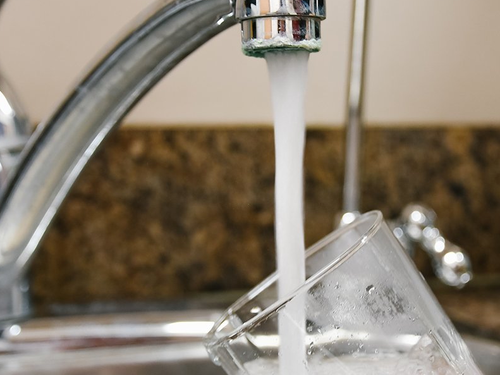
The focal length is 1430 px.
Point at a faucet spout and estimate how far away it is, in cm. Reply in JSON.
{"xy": [127, 76], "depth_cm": 54.8}
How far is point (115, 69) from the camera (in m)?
0.546
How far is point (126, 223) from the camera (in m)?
0.726
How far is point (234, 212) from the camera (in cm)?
75.1
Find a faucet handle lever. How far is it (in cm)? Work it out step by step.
Pixel: (433, 245)
Endpoints: (402, 212), (468, 282)
Size in pixels = √((468 − 402)² + (282 − 212)²) = 96 px
Actual size ≈ 4.6 cm
Distance = focal length × actual size / size in pixels = 1430 × 4.6 / 96 = 68.5 cm
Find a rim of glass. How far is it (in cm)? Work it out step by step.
Pixel: (301, 289)
Endpoints: (206, 344), (380, 216)
Size in pixels = √((380 − 206)² + (344 − 216)²) = 216 px
Actual size ≈ 6.9 cm
Distance = focal length × actual size / size in pixels = 1430 × 6.9 / 216 = 45.7 cm
